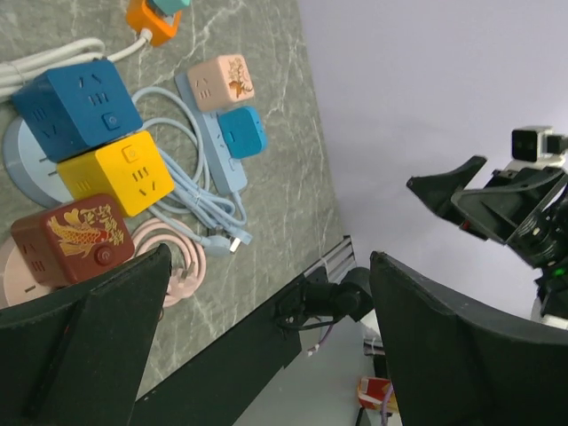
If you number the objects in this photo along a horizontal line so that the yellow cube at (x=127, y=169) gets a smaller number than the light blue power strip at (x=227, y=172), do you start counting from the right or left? left
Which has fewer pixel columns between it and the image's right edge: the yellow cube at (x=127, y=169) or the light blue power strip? the light blue power strip
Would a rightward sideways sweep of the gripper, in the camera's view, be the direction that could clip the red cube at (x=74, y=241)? no
